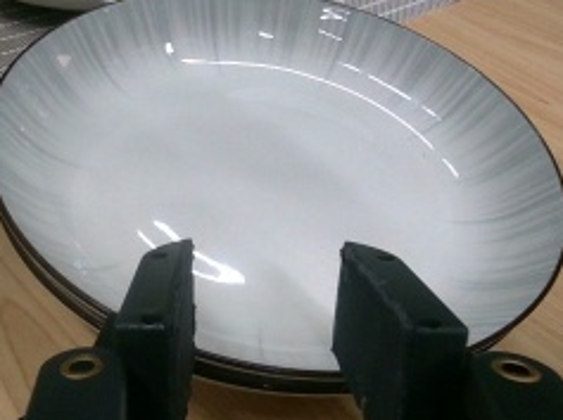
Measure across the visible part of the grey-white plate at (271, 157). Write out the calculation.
Real size: about 16.9 cm
Edge pixels: (8, 70), (538, 297)
Size in the image = sqrt((538 - 8)^2 + (297 - 70)^2) = 577 px
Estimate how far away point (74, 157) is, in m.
0.175
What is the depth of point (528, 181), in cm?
16.7
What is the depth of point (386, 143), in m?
0.207
